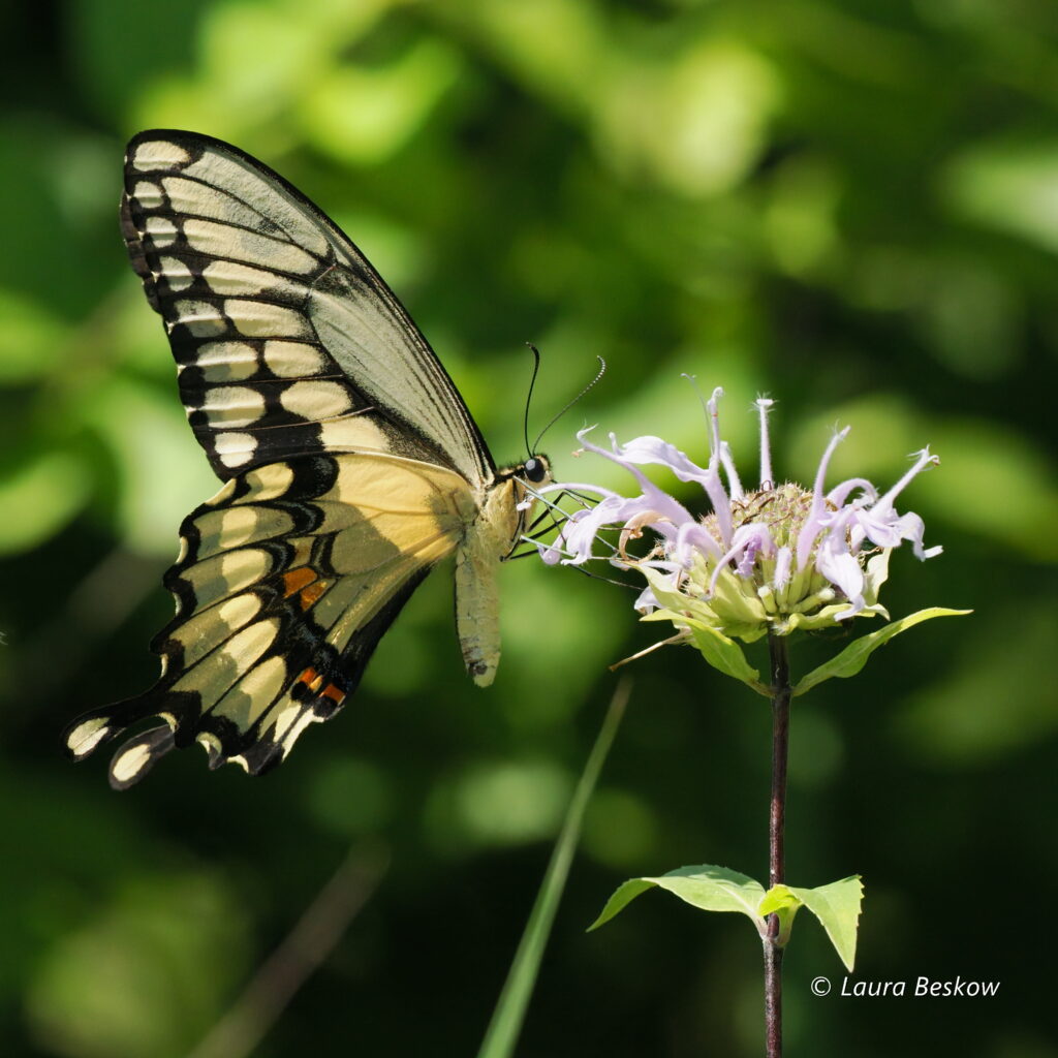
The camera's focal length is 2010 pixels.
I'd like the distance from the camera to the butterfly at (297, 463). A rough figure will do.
About 31 centimetres
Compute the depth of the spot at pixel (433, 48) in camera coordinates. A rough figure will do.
About 37 centimetres
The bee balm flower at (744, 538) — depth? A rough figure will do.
About 25 centimetres
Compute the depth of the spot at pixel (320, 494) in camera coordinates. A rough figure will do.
About 31 centimetres
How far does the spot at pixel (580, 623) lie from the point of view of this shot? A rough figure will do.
About 39 centimetres
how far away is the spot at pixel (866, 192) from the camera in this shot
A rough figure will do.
About 37 centimetres
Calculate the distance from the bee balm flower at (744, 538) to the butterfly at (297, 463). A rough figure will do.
About 9 centimetres
